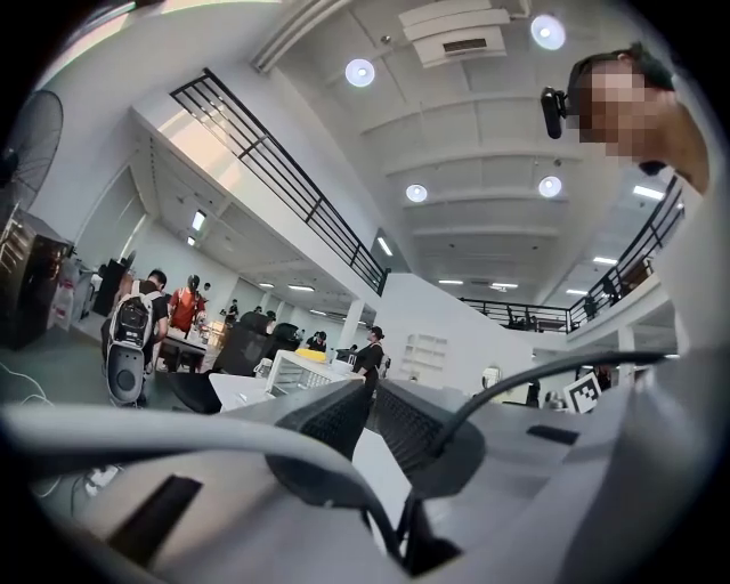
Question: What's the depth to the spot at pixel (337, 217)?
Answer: 365.7 centimeters from the camera.

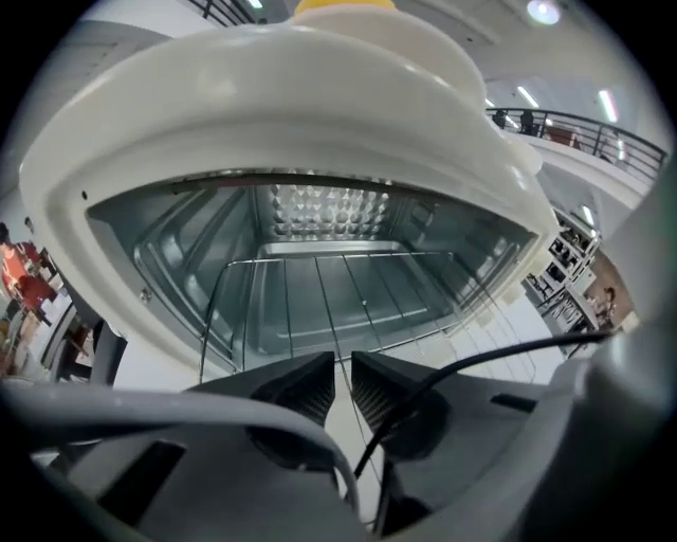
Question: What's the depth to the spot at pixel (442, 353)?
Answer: 23.9 centimeters from the camera.

